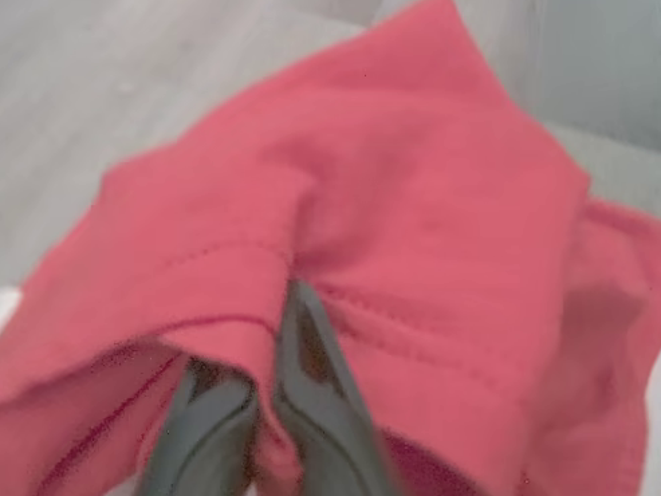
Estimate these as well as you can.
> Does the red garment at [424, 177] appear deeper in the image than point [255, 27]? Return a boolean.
false
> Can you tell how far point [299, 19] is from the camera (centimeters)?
~114.3 centimeters
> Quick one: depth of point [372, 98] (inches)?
~6.1 inches
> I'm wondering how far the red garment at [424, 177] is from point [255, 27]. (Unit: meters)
~1.042 meters
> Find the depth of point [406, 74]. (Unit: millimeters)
~157 millimeters
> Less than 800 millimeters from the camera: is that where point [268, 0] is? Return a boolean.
false
